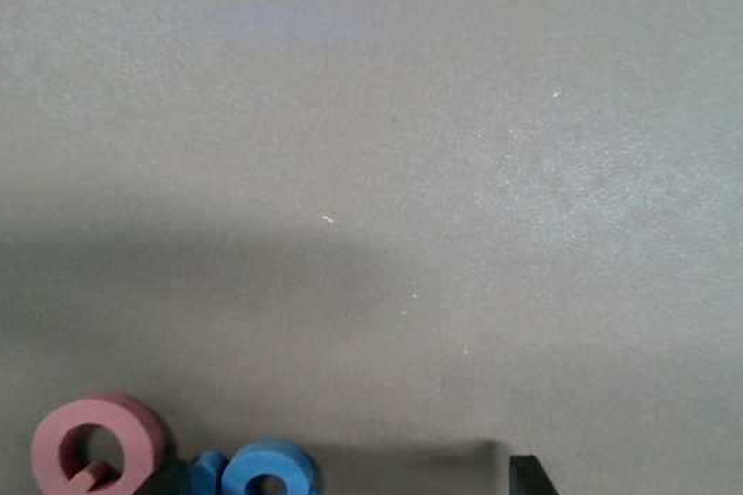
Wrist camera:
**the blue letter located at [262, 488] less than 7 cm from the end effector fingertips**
yes

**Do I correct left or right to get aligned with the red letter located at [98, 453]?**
left

